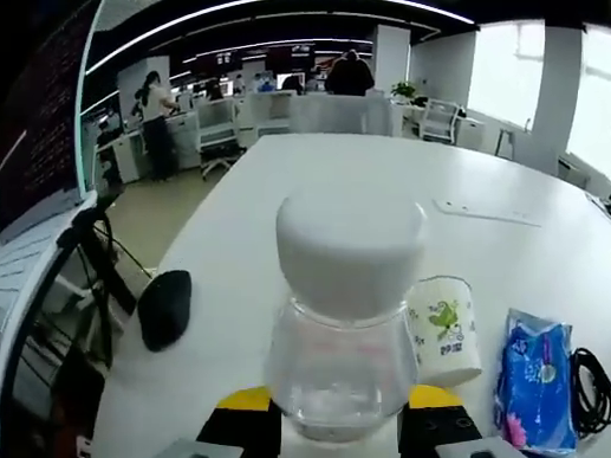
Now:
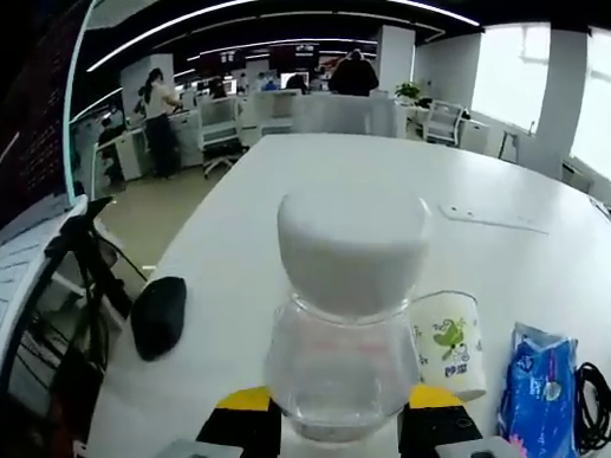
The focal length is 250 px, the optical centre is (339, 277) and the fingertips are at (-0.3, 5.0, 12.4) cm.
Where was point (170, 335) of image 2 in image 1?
[176, 326]
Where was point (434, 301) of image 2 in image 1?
[429, 285]
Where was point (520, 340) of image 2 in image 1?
[514, 325]
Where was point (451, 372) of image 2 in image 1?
[446, 350]
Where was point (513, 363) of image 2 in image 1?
[508, 347]
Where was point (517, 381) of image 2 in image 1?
[512, 364]
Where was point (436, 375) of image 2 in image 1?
[432, 355]
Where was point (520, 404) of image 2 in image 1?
[516, 385]
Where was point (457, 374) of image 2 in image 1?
[453, 352]
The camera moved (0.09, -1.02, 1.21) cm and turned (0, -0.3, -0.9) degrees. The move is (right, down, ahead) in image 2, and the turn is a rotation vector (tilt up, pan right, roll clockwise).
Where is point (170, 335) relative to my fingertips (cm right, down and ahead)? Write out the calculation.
Same point in image 1: (176, 326)
Lens distortion: too large to triangulate
Depth ≈ 19.4 cm
Right of the camera ≈ -16.0 cm
Down from the camera ≈ 5.5 cm
Offset = (right, down, depth) − fingertips = (-16.0, 5.5, 19.4) − (-0.3, 5.0, 12.4) = (-15.7, 0.5, 7.0) cm
Between the fingers? no
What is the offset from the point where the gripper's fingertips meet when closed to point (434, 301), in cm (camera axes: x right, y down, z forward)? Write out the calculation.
Same point in image 1: (429, 285)
Lens distortion: small
With the camera's turn undone = (429, 285) rotated by (0, 0.3, 0.9) degrees = (430, 286)
Disparity in y = 286 − 301 = -15 px
Pixels from centre = 286 − 277 = 9 px
Depth = (focal length × move down − pixels from centre × move ahead) / disparity = (250 × (-1.02) − 9 × 1.21) / (-15) = (-255 − 10.89) / (-15) = -265.89 / (-15) = 17.7 cm
Right of the camera ≈ 7.1 cm
Down from the camera ≈ 1.8 cm
Offset = (right, down, depth) − fingertips = (7.1, 1.8, 17.7) − (-0.3, 5.0, 12.4) = (7.4, -3.2, 5.3) cm
Between the fingers? no
